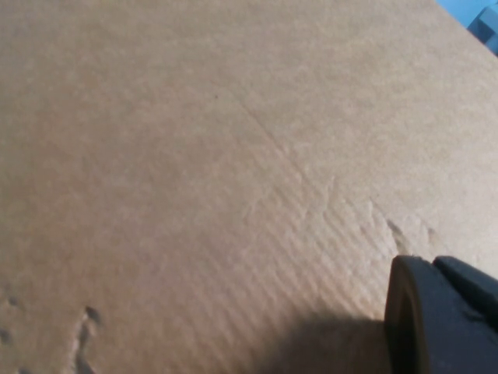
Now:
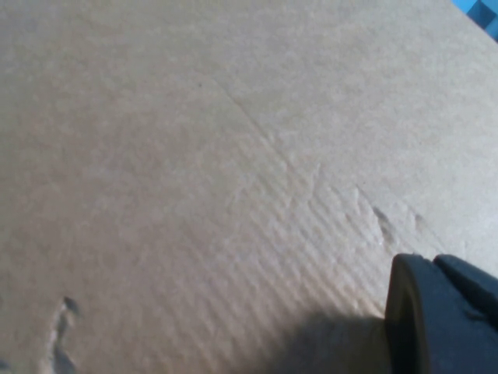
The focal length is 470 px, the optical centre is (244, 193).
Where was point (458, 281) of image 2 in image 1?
on the gripper
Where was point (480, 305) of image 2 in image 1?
on the gripper
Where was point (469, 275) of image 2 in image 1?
on the gripper
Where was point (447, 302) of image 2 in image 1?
on the gripper
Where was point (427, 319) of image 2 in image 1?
on the gripper
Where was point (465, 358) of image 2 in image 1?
on the gripper
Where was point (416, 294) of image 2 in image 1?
on the gripper
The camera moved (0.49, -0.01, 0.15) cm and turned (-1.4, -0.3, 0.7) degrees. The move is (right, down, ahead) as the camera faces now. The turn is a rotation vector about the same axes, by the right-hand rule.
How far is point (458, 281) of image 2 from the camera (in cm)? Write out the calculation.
Match in image 1: it moves with the camera, so can't triangulate
Estimated depth ≈ 9.9 cm
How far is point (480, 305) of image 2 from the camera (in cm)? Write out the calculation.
Match in image 1: it moves with the camera, so can't triangulate
Estimated depth ≈ 9.0 cm
